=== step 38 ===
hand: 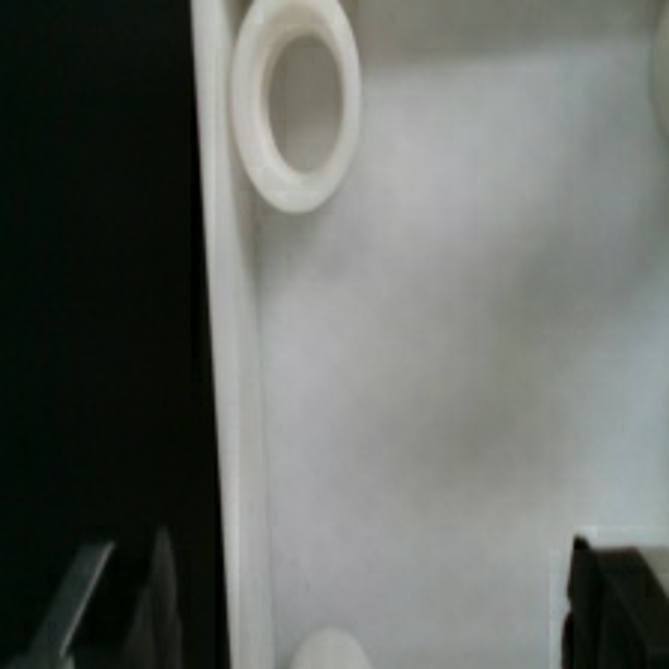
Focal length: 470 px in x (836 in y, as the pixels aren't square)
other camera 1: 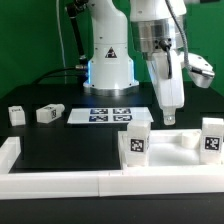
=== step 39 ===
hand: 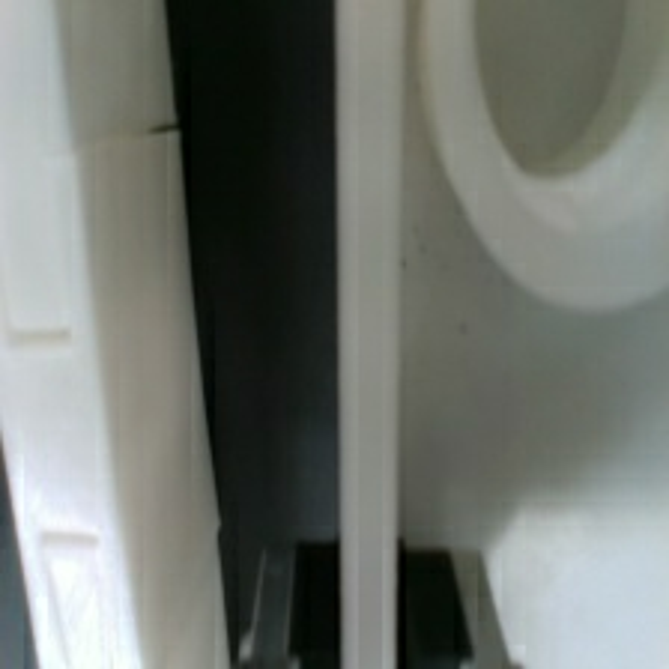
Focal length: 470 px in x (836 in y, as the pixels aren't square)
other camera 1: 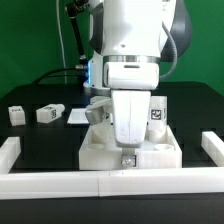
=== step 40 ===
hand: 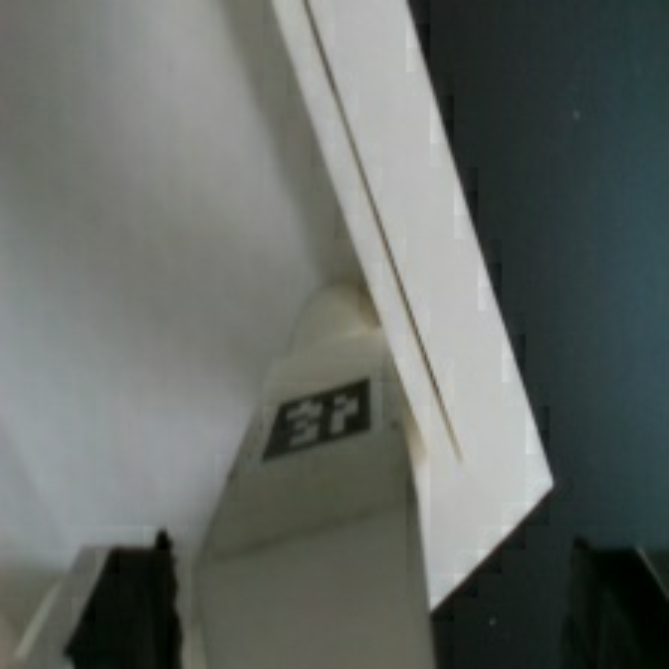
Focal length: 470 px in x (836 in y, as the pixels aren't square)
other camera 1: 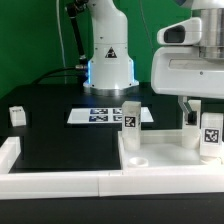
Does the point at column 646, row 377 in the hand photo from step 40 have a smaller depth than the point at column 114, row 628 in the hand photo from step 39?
no

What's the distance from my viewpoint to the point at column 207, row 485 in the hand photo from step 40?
~16.5cm

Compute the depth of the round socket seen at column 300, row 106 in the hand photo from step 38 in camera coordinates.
~14.6cm

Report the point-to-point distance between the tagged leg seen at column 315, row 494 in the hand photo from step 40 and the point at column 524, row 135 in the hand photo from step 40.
~10.0cm

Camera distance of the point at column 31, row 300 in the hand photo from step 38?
~16.5cm

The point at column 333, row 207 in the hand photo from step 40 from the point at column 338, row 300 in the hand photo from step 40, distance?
~1.7cm

